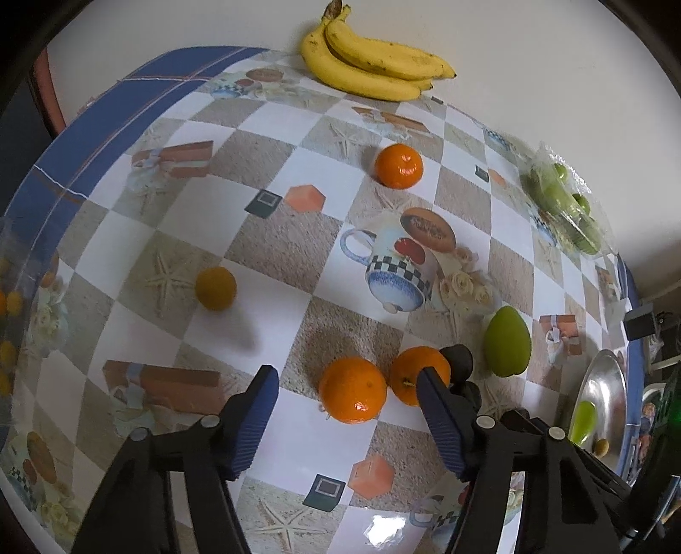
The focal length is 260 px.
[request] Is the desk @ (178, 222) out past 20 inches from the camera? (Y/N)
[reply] N.
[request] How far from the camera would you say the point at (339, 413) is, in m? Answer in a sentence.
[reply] The camera is separated from the point at (339, 413) by 0.126 meters.
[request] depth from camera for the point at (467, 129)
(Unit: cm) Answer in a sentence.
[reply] The distance between the lens and the point at (467, 129) is 29.0 centimeters.
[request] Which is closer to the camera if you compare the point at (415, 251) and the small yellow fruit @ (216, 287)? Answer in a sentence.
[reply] Between the point at (415, 251) and the small yellow fruit @ (216, 287), the lens is nearest to the small yellow fruit @ (216, 287).
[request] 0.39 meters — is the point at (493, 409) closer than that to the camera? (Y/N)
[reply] Y.
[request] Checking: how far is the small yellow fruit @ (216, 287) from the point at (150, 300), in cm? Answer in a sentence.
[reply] The small yellow fruit @ (216, 287) and the point at (150, 300) sit about 5.9 centimeters from each other.
